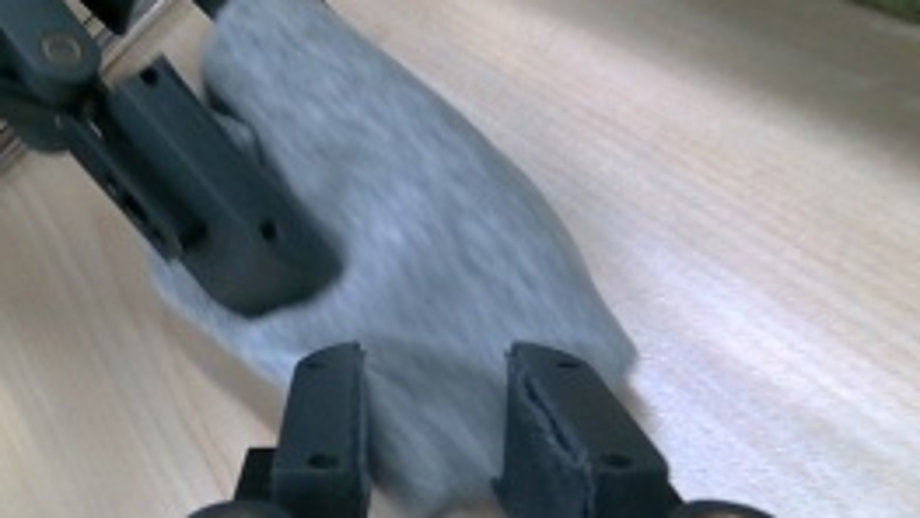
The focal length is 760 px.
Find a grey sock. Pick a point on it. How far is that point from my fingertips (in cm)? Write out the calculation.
Where the fingertips would meet: at (429, 415), depth ≈ 11.2 cm
Grey sock: at (466, 281), depth ≈ 11.1 cm
Ahead = object depth - fingertip depth = 11.1 - 11.2 = -0.1 cm
Right of the fingertips ≈ 0.6 cm
Down from the fingertips ≈ -2.0 cm
Total distance = sqrt(ahead^2 + right^2 + down^2) = sqrt((-0.1)^2 + 0.6^2 + (-2.0)^2) = 2.1 cm
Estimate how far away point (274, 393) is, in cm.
15.0
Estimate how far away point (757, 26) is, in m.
0.140
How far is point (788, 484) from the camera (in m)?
0.108
